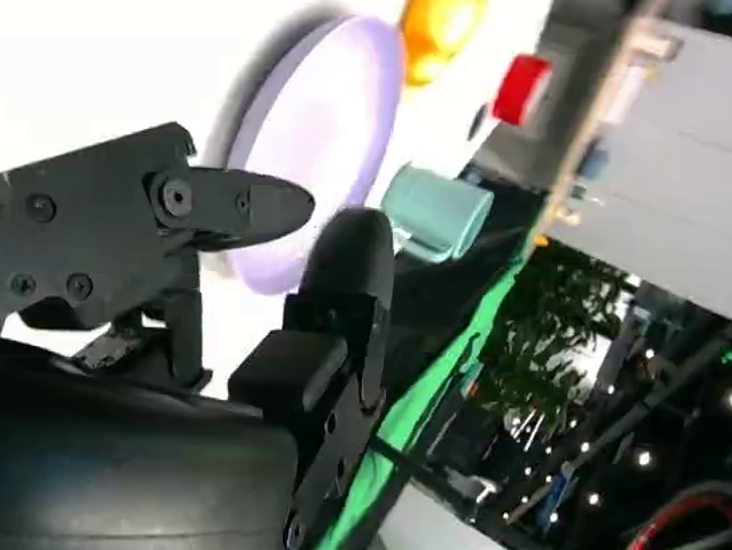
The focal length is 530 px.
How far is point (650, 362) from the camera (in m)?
4.175
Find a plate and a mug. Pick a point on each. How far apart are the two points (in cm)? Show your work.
Plate: at (319, 141), depth ≈ 37.2 cm
Mug: at (433, 213), depth ≈ 53.4 cm
Difference in the image plane ≈ 12.1 cm
Depth difference = 53.4 − 37.2 = 16.2 cm
Distance = √(difference in the image plane² + depth difference²) = √(12.1² + 16.2²) = 20.2 cm
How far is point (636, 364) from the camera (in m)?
4.226
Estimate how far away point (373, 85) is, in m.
0.385
